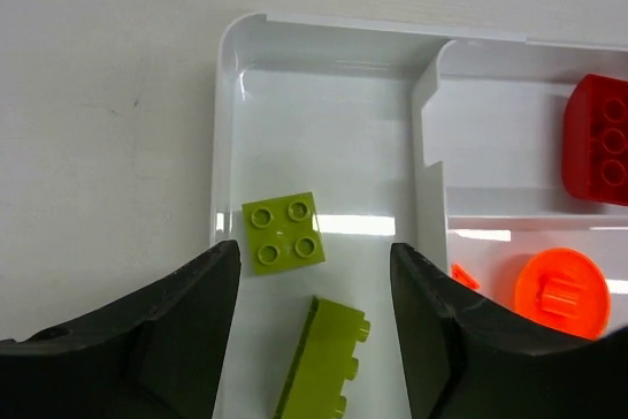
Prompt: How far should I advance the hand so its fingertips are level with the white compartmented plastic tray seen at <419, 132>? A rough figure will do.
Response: 8 cm

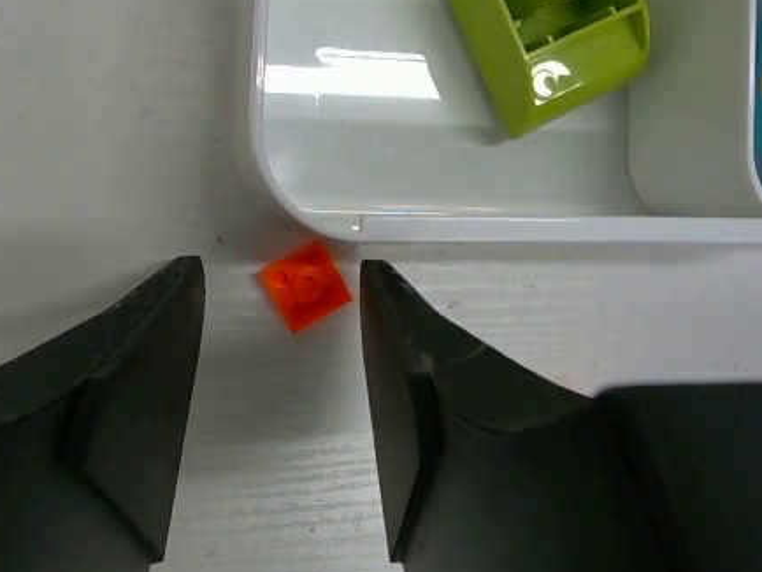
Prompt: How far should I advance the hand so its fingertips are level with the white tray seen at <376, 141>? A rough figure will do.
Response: 3 cm

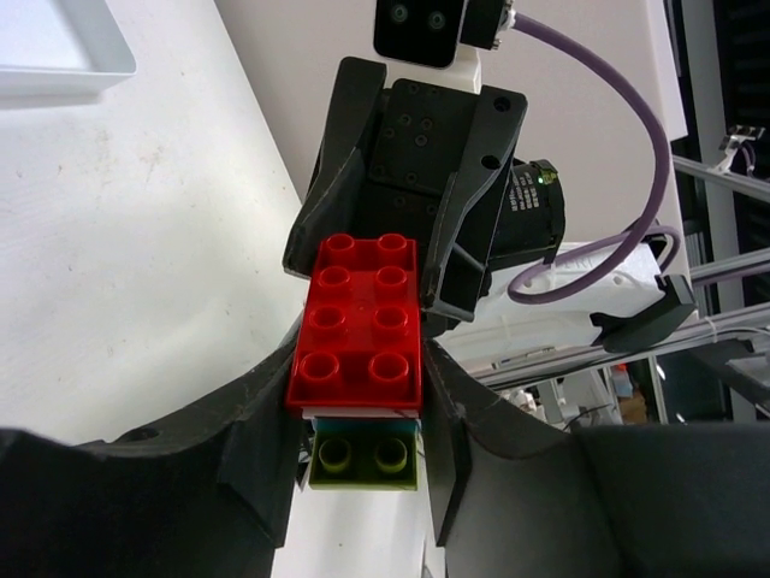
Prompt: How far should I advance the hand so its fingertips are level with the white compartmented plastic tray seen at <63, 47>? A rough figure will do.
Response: 28 cm

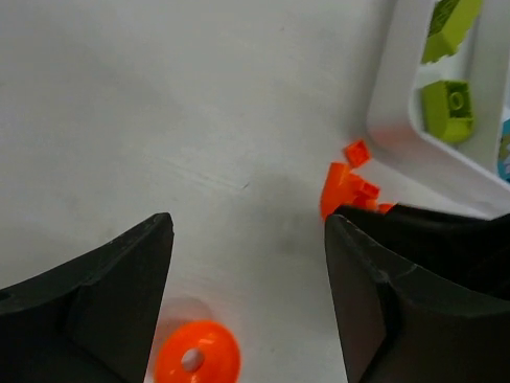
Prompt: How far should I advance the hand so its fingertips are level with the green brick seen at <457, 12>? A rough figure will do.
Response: 21 cm

